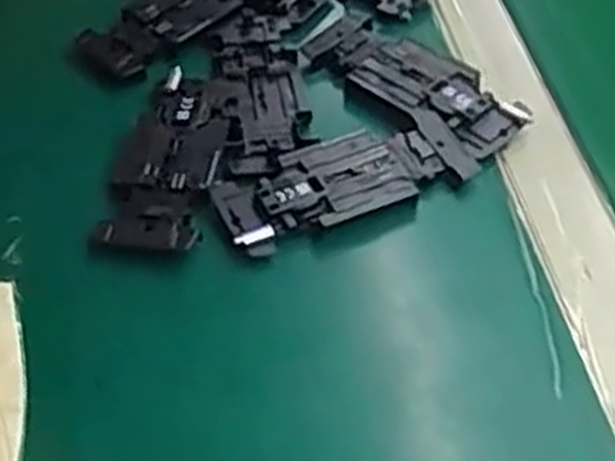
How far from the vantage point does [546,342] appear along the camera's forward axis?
412mm

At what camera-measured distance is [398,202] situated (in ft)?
1.50

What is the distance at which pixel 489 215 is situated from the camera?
1.505 feet

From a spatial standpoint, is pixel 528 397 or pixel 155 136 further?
pixel 155 136

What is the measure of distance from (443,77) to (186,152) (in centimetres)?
14.2

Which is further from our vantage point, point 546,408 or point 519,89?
point 519,89

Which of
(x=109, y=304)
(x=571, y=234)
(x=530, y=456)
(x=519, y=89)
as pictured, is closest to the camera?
(x=530, y=456)

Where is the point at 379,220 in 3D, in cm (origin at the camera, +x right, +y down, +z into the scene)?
(3.3, -0.5, 45.0)

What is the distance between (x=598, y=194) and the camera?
0.48 m

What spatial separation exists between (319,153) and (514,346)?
12.9cm

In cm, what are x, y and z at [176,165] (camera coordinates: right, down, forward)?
(-6.3, -3.1, 45.8)

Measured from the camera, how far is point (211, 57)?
524 millimetres

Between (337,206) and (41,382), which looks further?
(337,206)

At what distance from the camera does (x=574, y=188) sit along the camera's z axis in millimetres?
480

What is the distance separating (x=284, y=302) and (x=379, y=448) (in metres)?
0.08

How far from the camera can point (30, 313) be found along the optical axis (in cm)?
41.1

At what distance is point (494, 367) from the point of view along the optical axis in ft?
1.32

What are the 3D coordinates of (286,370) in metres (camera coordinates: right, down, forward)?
(-0.009, 0.057, 0.392)

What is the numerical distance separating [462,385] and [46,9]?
38.2 cm

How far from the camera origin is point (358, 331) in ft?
1.33

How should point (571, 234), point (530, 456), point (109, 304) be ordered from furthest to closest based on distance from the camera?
point (571, 234)
point (109, 304)
point (530, 456)

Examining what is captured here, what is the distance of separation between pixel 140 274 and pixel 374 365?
111 mm

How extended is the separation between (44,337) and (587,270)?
24.3 centimetres
